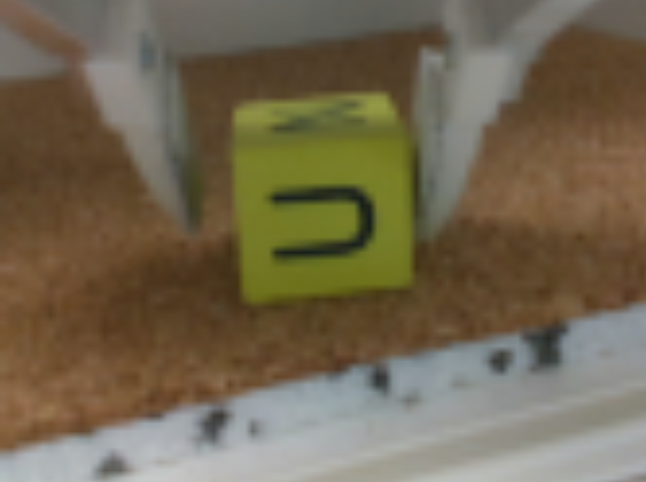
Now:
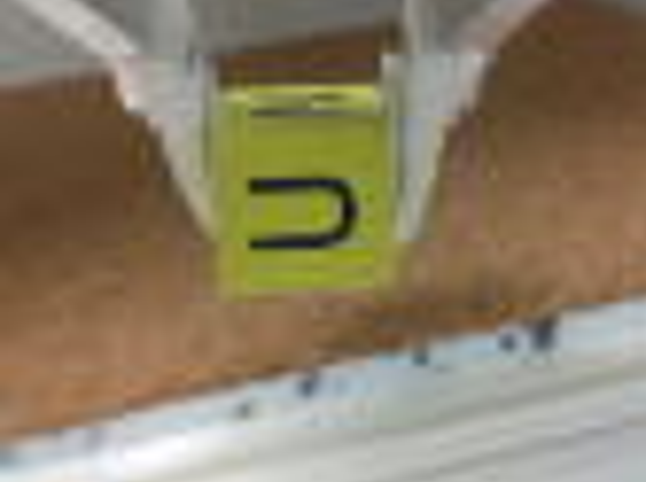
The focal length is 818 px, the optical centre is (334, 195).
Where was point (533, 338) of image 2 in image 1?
[531, 352]
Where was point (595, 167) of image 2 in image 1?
[583, 161]
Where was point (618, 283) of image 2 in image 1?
[640, 279]
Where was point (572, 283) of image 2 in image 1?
[578, 280]
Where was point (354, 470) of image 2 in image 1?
out of view
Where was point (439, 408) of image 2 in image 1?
[409, 446]
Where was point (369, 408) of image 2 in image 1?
[309, 449]
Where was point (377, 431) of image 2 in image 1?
[320, 481]
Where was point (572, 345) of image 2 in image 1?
[582, 363]
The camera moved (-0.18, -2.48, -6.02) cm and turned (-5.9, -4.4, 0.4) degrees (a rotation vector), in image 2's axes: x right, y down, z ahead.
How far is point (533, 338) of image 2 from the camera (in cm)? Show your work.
In image 1: (531, 352)
Lens distortion: small
Corrected for the turn = (531, 352) rotated by (5.9, 4.4, -0.4) degrees = (596, 267)
Shift in y = 267 - 338 = -71 px
Pixels from centre = 267 - 195 = 72 px
Depth = (focal length * move down - pixels from centre * move ahead) / shift = (818 * (-2.48) - 72 * (-6.02)) / (-71) = (-2028.64 - (-433.44)) / (-71) = -1595.2 / (-71) = 22.5 cm
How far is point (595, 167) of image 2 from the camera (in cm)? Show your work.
In image 1: (583, 161)
Lens distortion: small
Corrected for the turn = (583, 161) rotated by (5.9, 4.4, -0.4) degrees = (656, 72)
Shift in y = 72 - 167 = -95 px
Pixels from centre = 72 - 195 = -123 px
Depth = (focal length * move down - pixels from centre * move ahead) / shift = (818 * (-2.48) - (-123) * (-6.02)) / (-95) = (-2028.64 - 740.46) / (-95) = -2769.1 / (-95) = 29.1 cm
